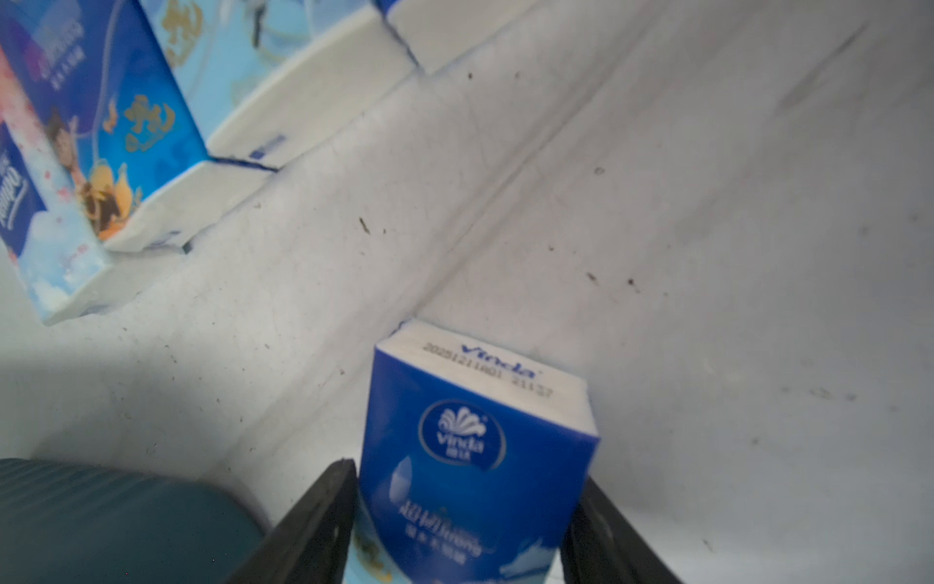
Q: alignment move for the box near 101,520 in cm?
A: 12.9 left, 3.4 down
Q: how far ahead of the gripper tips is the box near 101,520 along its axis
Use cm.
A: 0.8
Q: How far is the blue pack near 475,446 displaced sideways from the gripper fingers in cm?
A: 0.4 right
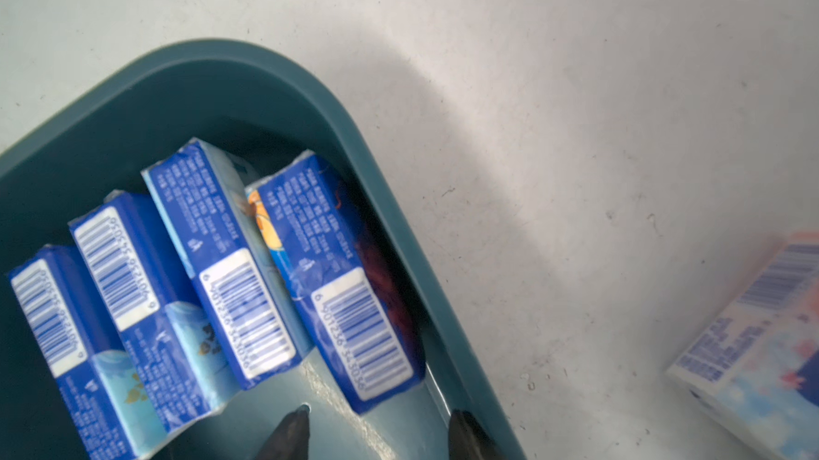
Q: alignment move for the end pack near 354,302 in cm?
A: 0.8 left, 3.4 up
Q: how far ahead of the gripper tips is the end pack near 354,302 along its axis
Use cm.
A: 1.5
